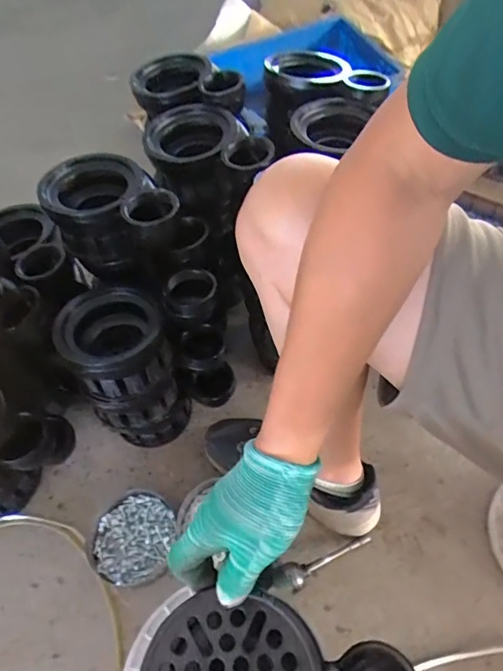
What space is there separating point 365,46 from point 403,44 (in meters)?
0.126

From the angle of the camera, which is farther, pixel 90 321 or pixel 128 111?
pixel 128 111

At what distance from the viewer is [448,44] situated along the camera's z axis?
294 mm

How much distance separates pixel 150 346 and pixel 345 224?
360 mm

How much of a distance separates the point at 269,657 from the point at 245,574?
0.239 feet

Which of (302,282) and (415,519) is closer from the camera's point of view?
(302,282)

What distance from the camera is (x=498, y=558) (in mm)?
652

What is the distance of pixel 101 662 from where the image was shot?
62.9 centimetres

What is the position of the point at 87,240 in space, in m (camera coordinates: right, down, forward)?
(-0.229, -0.132, 0.649)

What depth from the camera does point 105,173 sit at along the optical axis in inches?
26.83

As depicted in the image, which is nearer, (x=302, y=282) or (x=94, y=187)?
(x=302, y=282)

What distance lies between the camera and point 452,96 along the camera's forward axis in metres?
0.287

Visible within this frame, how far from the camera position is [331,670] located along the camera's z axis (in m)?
0.348

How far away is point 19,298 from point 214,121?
16.44 inches

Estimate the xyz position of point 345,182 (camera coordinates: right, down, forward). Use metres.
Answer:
(0.071, -0.116, 0.354)

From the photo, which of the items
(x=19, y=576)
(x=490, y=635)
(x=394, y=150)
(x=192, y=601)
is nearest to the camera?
(x=394, y=150)

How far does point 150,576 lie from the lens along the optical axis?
0.671 meters

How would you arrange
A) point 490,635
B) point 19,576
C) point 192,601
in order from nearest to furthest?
point 192,601
point 490,635
point 19,576

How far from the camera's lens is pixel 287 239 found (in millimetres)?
440

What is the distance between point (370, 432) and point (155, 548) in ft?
1.241

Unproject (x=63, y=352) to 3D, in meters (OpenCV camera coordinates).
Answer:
(-0.237, 0.021, 0.589)

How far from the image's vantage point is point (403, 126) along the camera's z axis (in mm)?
338

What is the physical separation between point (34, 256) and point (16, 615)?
20.37 inches
